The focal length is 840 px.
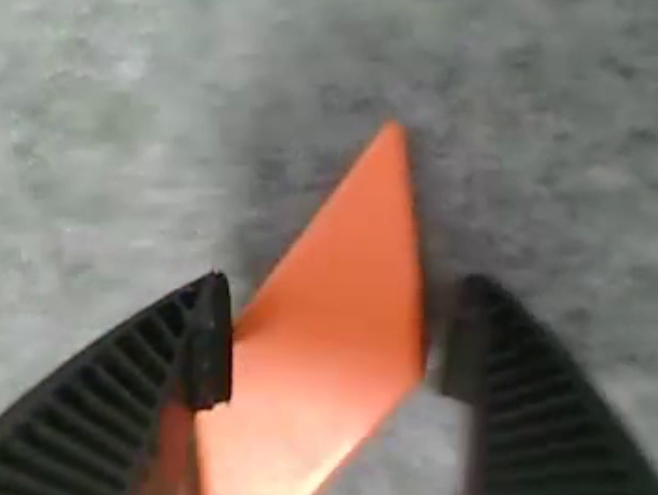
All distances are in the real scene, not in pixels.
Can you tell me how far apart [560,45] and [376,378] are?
0.054 m

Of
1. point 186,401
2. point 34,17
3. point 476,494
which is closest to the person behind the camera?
point 476,494

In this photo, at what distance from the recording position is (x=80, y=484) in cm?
8.7

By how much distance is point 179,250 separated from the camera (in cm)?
13.9

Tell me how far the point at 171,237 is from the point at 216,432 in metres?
0.032

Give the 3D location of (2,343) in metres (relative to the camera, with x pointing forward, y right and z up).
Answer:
(0.150, -0.058, -0.017)

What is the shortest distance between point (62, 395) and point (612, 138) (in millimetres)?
80

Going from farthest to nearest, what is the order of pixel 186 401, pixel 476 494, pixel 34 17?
pixel 34 17
pixel 186 401
pixel 476 494

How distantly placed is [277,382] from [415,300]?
0.024m

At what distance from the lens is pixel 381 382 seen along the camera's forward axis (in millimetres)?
125

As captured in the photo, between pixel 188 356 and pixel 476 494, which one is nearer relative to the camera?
pixel 476 494

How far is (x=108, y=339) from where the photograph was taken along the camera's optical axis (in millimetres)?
108

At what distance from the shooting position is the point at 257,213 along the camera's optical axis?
13.4 cm

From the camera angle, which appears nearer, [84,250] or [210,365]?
[210,365]

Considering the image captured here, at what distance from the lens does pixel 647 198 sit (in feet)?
0.394

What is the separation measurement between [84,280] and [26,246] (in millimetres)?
12

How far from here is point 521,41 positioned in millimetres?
119

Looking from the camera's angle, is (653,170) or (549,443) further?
(653,170)

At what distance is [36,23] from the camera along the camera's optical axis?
136 millimetres

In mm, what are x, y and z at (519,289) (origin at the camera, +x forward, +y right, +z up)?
(127, 28, -6)

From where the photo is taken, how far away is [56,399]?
97mm

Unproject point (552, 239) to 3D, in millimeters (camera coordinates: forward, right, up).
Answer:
(124, 32, 1)

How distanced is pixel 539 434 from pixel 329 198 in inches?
1.72
